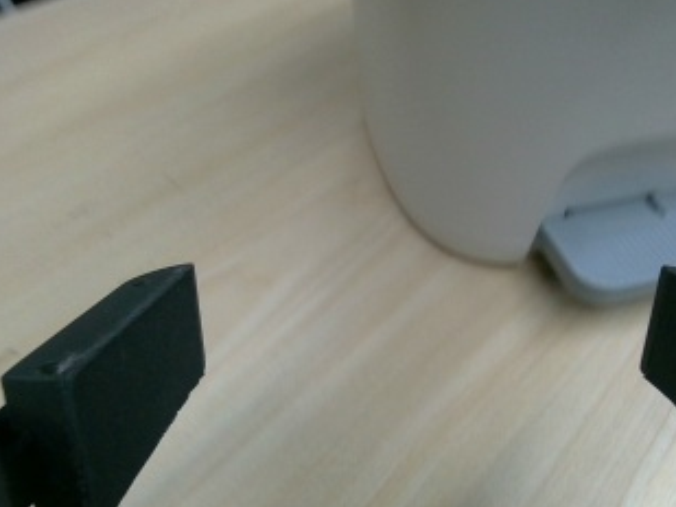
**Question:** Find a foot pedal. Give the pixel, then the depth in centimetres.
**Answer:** (631,245), 17.5 centimeters

